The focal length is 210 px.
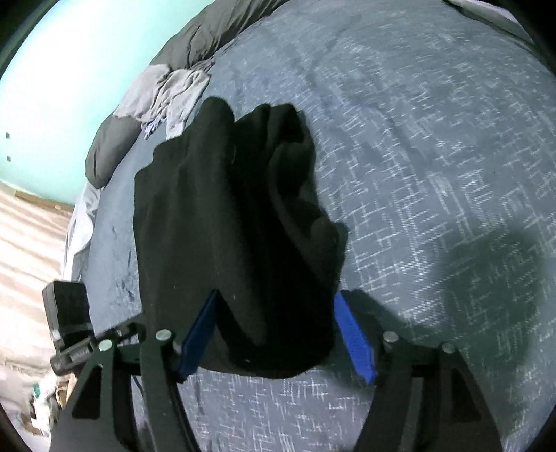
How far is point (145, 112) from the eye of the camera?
591mm

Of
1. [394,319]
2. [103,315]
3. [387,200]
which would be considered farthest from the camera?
[103,315]

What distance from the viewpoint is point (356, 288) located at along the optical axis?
118mm

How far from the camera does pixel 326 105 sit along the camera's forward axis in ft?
0.545

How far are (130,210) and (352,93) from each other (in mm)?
526

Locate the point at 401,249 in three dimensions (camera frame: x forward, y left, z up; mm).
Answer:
(106, -70, -6)

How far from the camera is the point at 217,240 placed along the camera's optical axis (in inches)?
4.44

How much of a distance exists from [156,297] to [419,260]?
7.05 inches

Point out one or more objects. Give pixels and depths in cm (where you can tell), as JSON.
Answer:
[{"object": "crumpled grey cloth", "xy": [167, 97], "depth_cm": 51.7}, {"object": "dark pillow", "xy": [209, 38]}]

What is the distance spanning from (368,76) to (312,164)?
11.3 cm

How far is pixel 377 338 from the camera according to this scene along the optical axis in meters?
0.070

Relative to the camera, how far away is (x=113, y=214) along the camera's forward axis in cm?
60.9

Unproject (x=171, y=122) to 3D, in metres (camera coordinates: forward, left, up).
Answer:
(0.442, 0.273, 0.301)

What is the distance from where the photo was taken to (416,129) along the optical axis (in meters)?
0.114

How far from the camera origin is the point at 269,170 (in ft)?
0.477

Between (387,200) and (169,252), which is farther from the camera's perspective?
(169,252)

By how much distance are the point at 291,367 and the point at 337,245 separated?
0.081 m

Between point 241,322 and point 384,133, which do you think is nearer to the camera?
point 241,322
